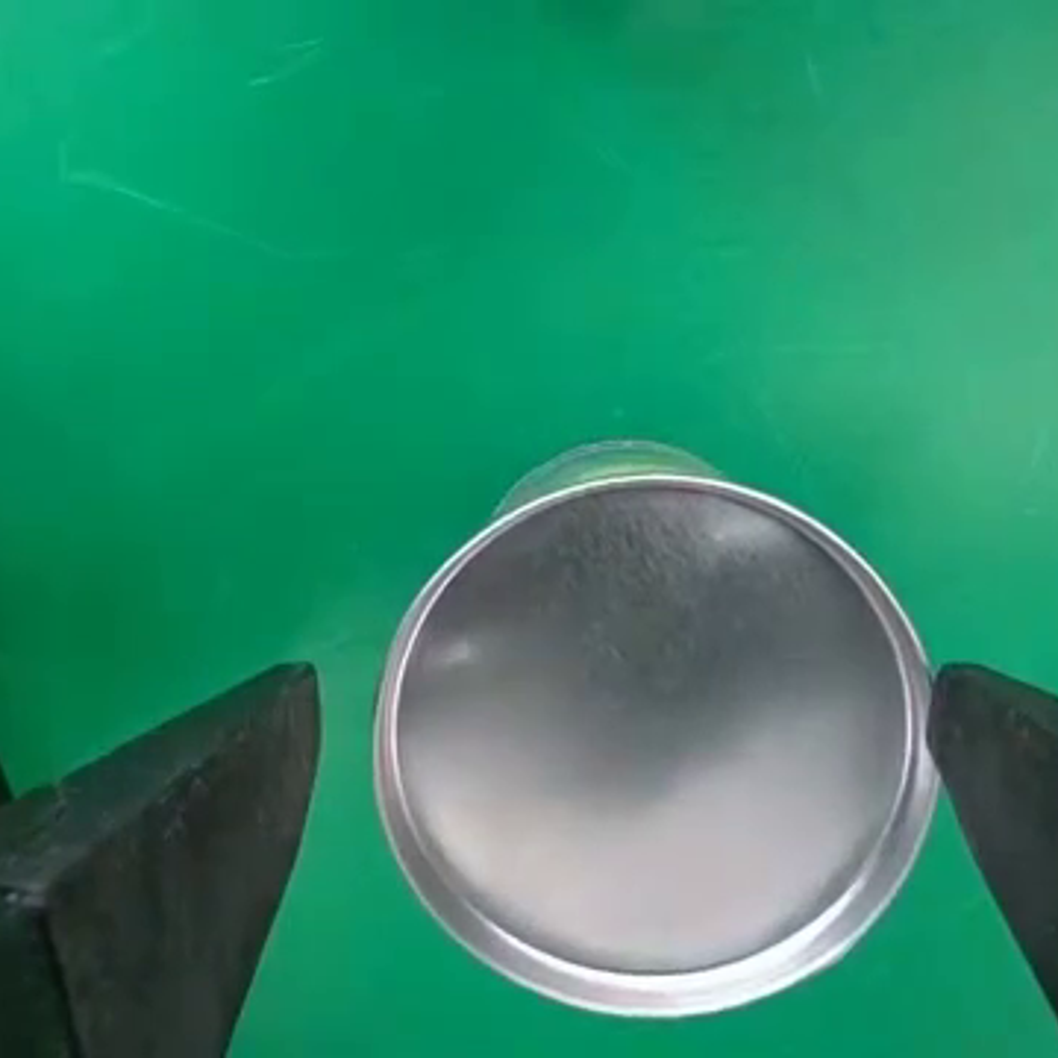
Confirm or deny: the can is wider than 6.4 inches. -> no
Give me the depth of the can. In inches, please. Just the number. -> 4.8
